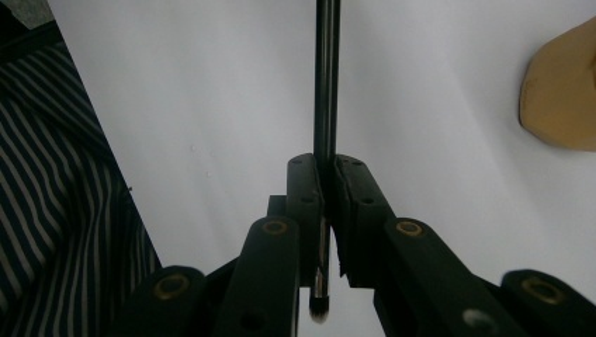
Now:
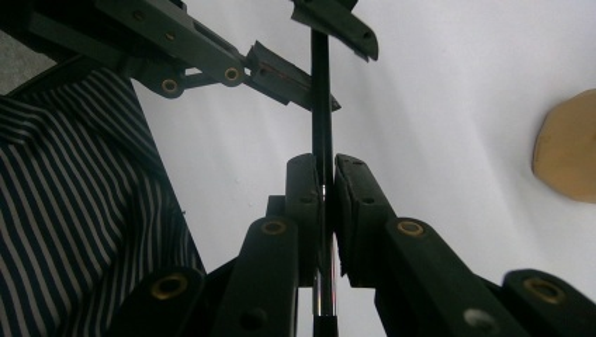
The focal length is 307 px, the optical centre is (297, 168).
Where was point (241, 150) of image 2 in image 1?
[196, 115]
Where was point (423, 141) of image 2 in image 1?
[401, 95]
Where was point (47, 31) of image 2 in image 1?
moved
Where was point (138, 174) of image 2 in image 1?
[83, 159]
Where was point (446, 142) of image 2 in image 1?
[425, 95]
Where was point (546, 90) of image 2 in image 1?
[525, 36]
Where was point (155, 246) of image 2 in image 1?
[104, 241]
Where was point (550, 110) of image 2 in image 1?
[532, 57]
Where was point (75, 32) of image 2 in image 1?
moved
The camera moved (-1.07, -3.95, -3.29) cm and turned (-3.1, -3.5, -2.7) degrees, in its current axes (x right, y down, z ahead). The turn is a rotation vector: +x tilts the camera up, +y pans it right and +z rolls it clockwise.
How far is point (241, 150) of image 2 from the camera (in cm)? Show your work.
In image 1: (196, 115)
Lens distortion: small
Without the rotation = (196, 115) rotated by (3.1, 3.5, 2.7) degrees = (218, 95)
Parallax in y = 95 - 150 = -55 px
Pixels from centre = 95 - 168 = -73 px
Depth = (focal length × move down - pixels from centre × move ahead) / parallax = (307 × (-3.95) - (-73) × (-3.29)) / (-55) = (-1212.65 - 240.17) / (-55) = -1452.82 / (-55) = 26.4 cm
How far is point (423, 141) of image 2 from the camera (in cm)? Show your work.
In image 1: (401, 95)
Lens distortion: small
Without the rotation = (401, 95) rotated by (3.1, 3.5, 2.7) degrees = (428, 81)
Parallax in y = 81 - 141 = -60 px
Pixels from centre = 81 - 168 = -87 px
Depth = (focal length × move down - pixels from centre × move ahead) / parallax = (307 × (-3.95) - (-87) × (-3.29)) / (-60) = (-1212.65 - 286.23) / (-60) = -1498.88 / (-60) = 25.0 cm
